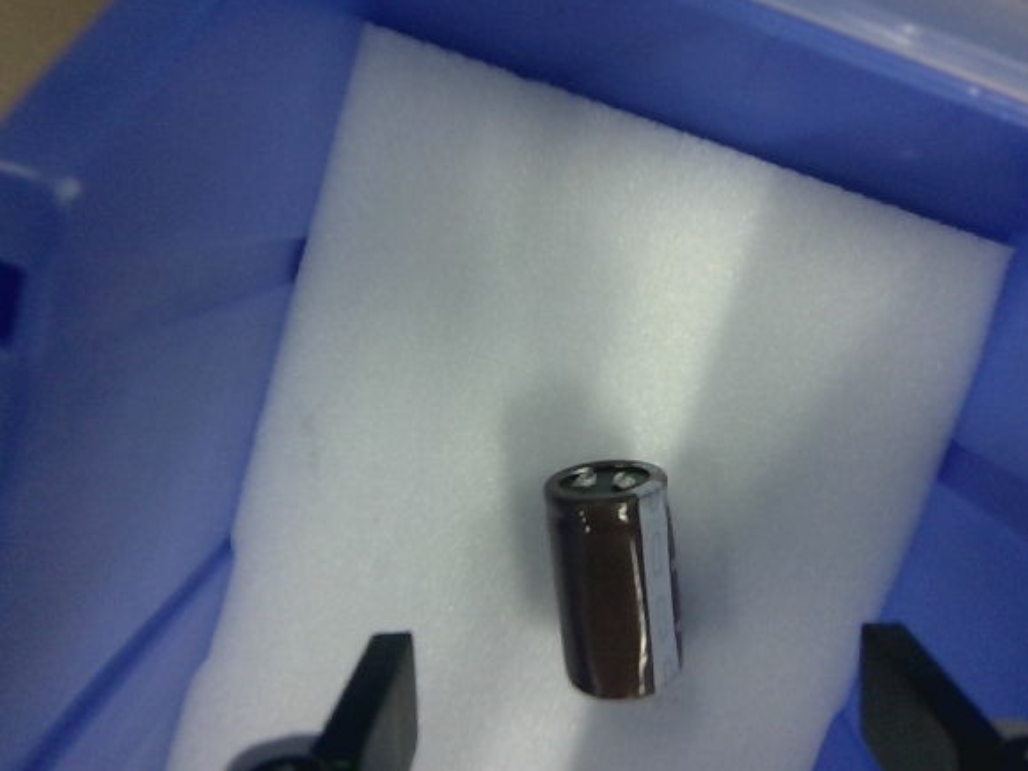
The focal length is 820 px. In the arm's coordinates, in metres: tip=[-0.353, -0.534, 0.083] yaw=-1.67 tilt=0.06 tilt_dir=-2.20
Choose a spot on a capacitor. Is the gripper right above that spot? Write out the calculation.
Capacitor: at (609, 514)
Going straight down, the gripper lands at: (612, 566)
Gap right in the picture ≈ 0.000 m
Gap up in the picture ≈ 0.014 m
Picture right, in the arm's axes = (cos(yaw), sin(yaw)) = (cos(-1.67), sin(-1.67)) = (-0.099, -0.995)
Picture up, in the arm's axes = (-sin(yaw), cos(yaw)) = (0.995, -0.099)
Move = gap right × picture right + gap up × picture up = 0.000 × (-0.099, -0.995) + 0.014 × (0.995, -0.099) = (0.014, -0.001) m
New position = tip + move = (-0.353, -0.534) + (0.014, -0.001) = (-0.339, -0.535) m
Length of the move = √(0.014² + (-0.001)²) = 0.014 m
Lined up (within 0.02 m)? 0.014 < 0.02, so yes
